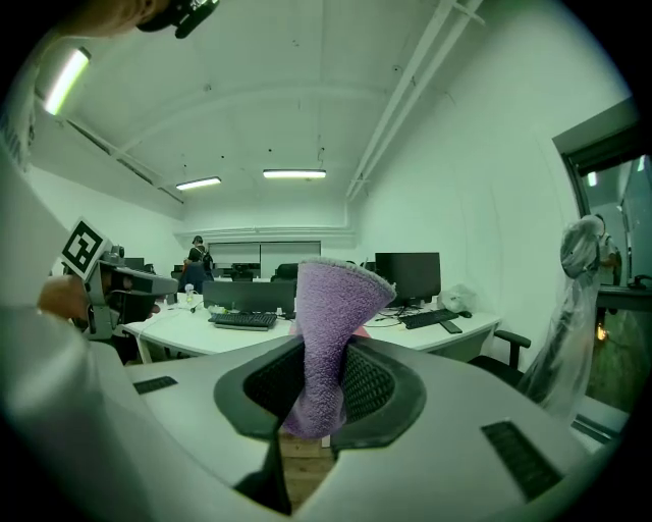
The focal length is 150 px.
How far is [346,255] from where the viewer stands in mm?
4233

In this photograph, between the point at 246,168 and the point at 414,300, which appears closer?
the point at 414,300

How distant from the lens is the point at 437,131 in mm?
1130

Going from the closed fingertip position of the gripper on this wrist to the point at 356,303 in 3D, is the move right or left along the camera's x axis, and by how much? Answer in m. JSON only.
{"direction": "right", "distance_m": 0.026}

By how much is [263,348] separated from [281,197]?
4.20 m

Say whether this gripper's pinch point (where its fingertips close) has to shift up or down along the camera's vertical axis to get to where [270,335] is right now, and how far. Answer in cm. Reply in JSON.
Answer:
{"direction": "down", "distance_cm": 37.9}

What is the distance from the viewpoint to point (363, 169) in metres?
2.73

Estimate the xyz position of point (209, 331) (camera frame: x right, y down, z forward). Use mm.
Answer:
(-667, 435, 730)

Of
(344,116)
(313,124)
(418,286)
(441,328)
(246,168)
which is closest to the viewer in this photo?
(441,328)

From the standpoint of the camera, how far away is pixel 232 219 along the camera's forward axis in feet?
12.33

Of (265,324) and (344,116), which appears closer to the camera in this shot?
(265,324)

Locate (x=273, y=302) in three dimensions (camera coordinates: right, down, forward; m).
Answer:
(-0.385, 0.345, 1.135)

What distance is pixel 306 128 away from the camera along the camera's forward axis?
2.18 m

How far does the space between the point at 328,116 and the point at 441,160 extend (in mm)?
1834

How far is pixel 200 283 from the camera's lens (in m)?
1.76

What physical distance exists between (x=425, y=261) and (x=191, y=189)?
5499 mm

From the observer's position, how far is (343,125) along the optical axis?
2100 mm

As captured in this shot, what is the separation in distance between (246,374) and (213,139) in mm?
3653

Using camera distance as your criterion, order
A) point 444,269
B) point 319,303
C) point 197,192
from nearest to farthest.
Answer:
point 319,303 → point 444,269 → point 197,192

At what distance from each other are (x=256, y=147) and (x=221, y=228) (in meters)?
2.25

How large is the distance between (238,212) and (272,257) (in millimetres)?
1550

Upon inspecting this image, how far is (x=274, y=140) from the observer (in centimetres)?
238.1

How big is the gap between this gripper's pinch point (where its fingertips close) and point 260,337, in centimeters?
80.5

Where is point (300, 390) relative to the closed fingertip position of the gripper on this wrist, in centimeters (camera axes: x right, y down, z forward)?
(-0.9, 4.1, -1.9)

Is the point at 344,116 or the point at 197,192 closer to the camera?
the point at 344,116

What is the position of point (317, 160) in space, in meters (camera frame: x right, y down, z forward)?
(-0.127, -2.067, 2.964)

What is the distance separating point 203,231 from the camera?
357.4 centimetres
